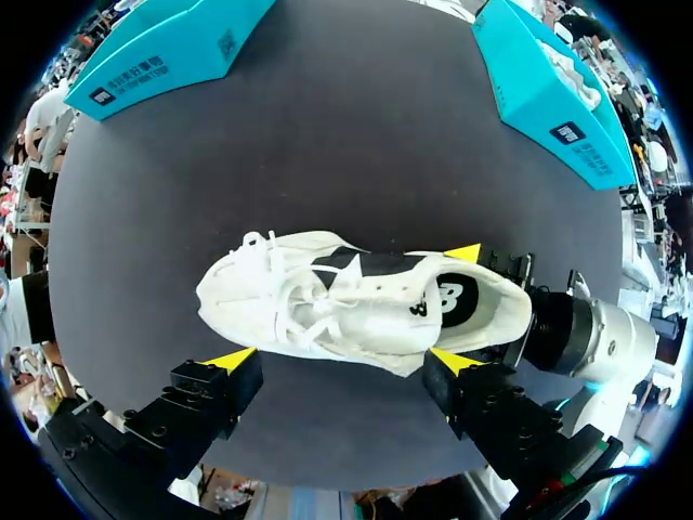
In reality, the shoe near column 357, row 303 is 79 mm wide.
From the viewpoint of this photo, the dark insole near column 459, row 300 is 203 mm away.
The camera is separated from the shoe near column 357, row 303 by 147 mm.
